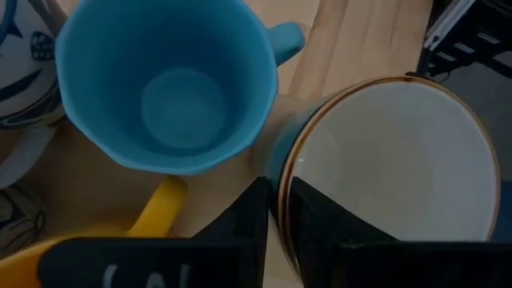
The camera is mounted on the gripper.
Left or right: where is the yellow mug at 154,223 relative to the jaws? Left.
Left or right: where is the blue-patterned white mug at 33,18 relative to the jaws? Left.
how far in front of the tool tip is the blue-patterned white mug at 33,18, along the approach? 0.014 m.
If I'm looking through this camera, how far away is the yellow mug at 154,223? 0.114 m.
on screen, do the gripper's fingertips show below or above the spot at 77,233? Above.
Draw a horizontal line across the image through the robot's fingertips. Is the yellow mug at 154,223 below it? Yes.
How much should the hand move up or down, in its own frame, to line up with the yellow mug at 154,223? 0.016 m down.
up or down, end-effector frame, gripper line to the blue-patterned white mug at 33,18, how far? 0.068 m up.
